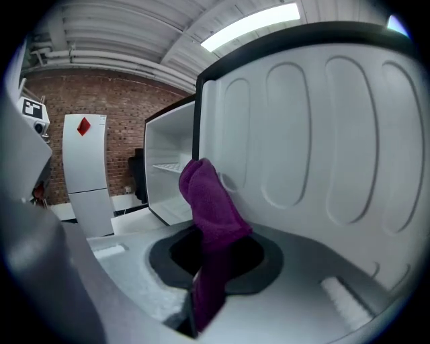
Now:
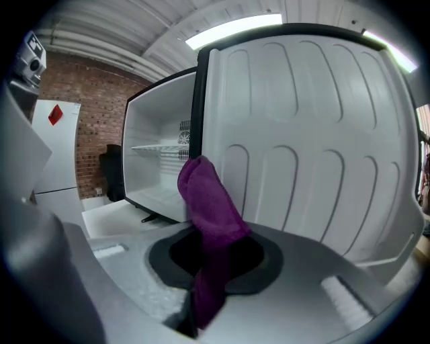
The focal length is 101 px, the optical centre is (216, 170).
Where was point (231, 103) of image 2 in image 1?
[226, 167]
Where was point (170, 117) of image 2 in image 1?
[188, 133]
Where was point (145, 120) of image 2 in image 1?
[164, 139]
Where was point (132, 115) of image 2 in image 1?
[150, 136]
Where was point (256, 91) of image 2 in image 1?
[254, 158]
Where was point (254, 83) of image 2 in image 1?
[253, 144]
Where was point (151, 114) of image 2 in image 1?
[169, 132]
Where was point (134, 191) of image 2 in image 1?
[155, 203]
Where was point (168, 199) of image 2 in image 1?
[185, 214]
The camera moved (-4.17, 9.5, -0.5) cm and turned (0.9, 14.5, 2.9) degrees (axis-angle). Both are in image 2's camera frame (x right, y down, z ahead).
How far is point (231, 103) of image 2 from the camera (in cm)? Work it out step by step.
Match in image 1: (226, 167)
Lens distortion: too large to triangulate
Estimated depth ≈ 13.1 cm
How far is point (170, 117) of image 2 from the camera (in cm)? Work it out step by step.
Match in image 1: (188, 133)
Lens distortion: too large to triangulate
Estimated depth ≈ 44.9 cm
